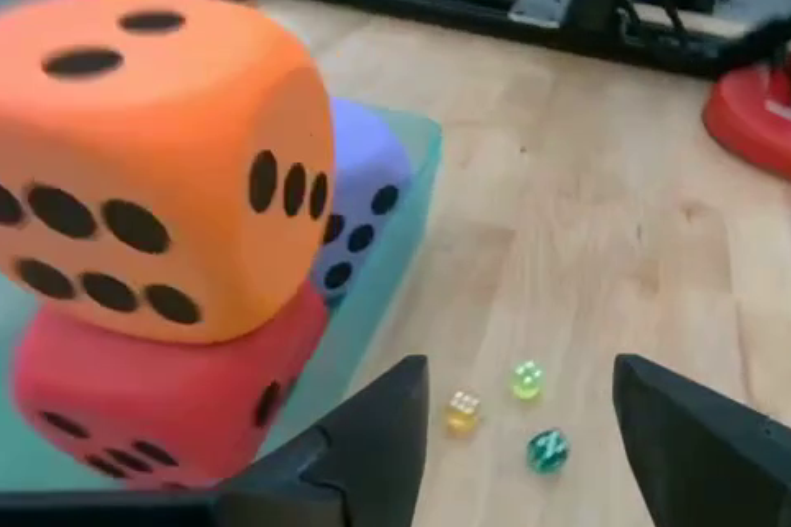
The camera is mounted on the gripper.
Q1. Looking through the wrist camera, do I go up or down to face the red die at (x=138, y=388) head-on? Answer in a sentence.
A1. The gripper should go down.

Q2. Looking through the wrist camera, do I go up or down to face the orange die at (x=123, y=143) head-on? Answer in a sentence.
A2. The gripper should go up.

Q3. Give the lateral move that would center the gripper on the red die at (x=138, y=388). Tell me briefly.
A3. Approximately 0.108 m to the left.

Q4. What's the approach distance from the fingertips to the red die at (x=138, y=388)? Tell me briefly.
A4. Estimated 0.038 m.

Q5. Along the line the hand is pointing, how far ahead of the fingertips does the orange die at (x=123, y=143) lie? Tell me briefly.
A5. Estimated 0.017 m.

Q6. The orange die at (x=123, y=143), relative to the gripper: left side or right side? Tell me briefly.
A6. Should be left.

